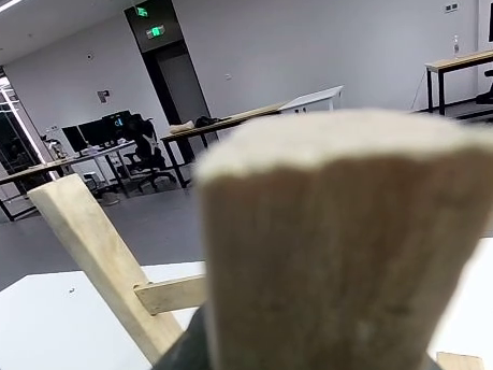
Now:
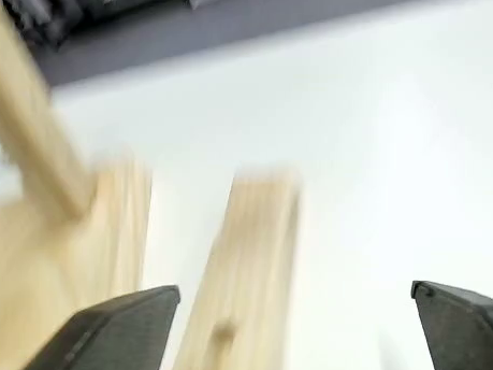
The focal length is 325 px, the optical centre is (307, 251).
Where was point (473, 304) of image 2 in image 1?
on the gripper
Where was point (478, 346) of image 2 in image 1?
on the gripper
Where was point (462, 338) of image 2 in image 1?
on the gripper
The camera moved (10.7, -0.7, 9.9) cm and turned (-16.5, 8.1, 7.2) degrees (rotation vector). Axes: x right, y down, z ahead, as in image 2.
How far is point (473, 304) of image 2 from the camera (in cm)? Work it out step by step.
Same point in image 1: it moves with the camera, so can't triangulate
Depth by eye ≈ 7.1 cm
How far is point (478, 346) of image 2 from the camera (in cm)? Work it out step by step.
Same point in image 1: it moves with the camera, so can't triangulate
Depth by eye ≈ 6.8 cm
